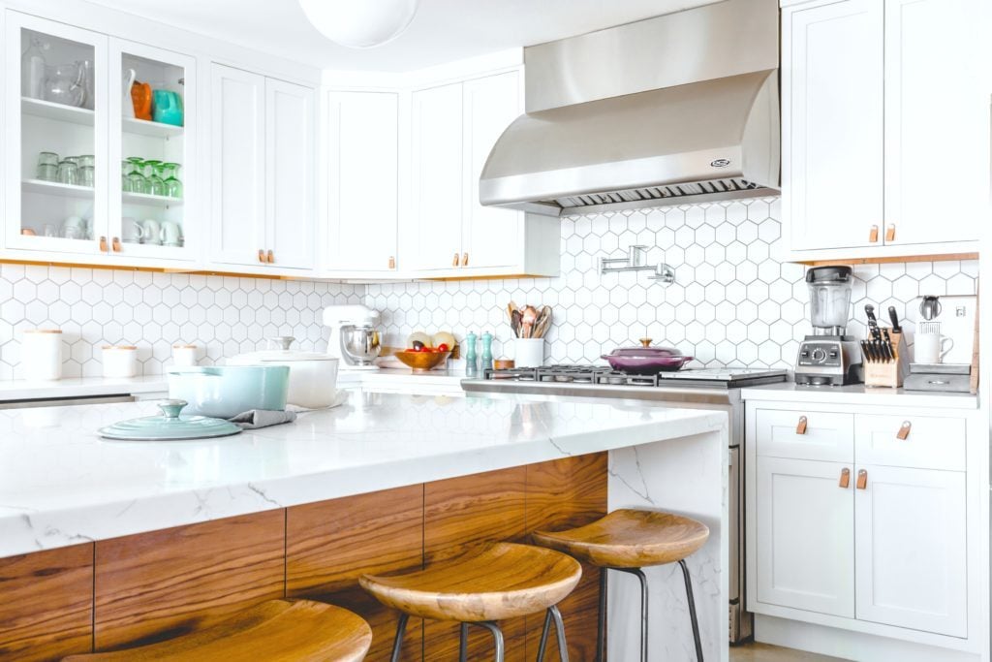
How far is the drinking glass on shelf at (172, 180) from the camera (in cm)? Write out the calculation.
Opposite edges: (172, 162), (173, 198)
Physical size: about 15.5 cm
Size in pixels = sqrt((173 - 172)^2 + (198 - 162)^2) = 36 px
Focal length: about 860 px
Distance from the camera = focal length * physical size / size in pixels = 860 * 15.5 / 36 = 370.3 cm
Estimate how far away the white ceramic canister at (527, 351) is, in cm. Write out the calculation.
Opposite edges: (514, 353), (544, 353)
Physical size: about 14.7 cm
Size in pixels = 544 - 514 = 30 px
Distance from the camera = focal length * physical size / size in pixels = 860 * 14.7 / 30 = 421.4 cm
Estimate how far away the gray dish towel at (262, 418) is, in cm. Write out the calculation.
Opposite edges: (232, 422), (295, 412)
Physical size: about 12.0 cm
Size in pixels = sqrt((295 - 232)^2 + (422 - 412)^2) = 64 px
Distance from the camera = focal length * physical size / size in pixels = 860 * 12.0 / 64 = 161.2 cm
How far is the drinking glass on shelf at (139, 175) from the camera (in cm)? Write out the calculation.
Opposite edges: (137, 156), (138, 193)
Physical size: about 15.3 cm
Size in pixels = sqrt((138 - 137)^2 + (193 - 156)^2) = 37 px
Distance from the camera = focal length * physical size / size in pixels = 860 * 15.3 / 37 = 355.6 cm
